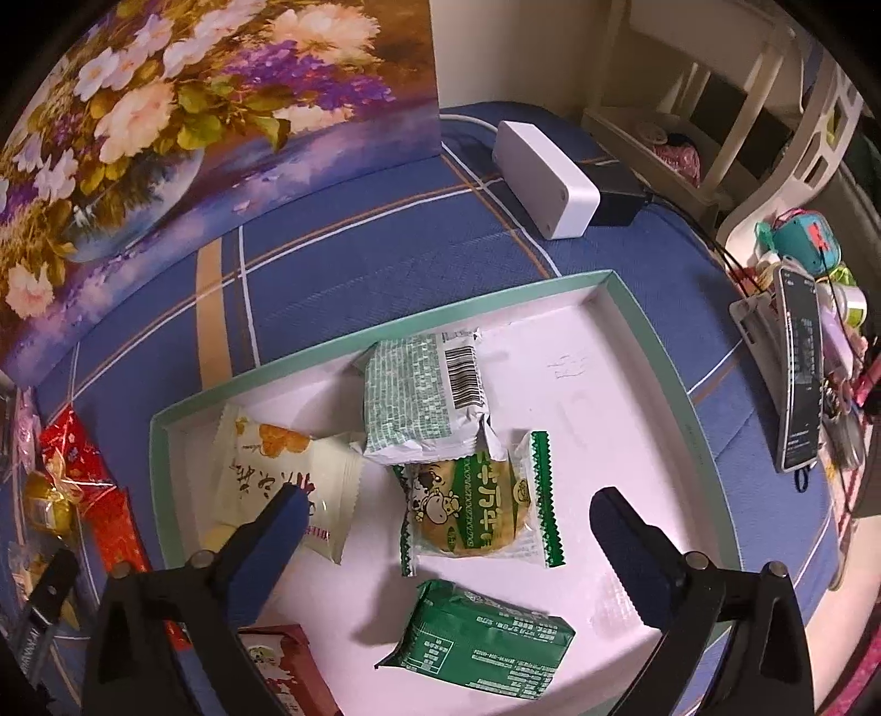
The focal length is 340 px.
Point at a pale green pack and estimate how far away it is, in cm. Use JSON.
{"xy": [424, 401], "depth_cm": 13.9}
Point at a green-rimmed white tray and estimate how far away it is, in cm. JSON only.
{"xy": [632, 352], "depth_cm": 18.3}
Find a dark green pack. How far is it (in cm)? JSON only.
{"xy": [485, 639], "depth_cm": 11.5}
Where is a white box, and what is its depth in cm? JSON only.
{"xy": [544, 176], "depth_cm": 19.8}
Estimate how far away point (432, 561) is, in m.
0.151
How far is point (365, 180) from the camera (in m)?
0.248
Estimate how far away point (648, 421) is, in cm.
17.6
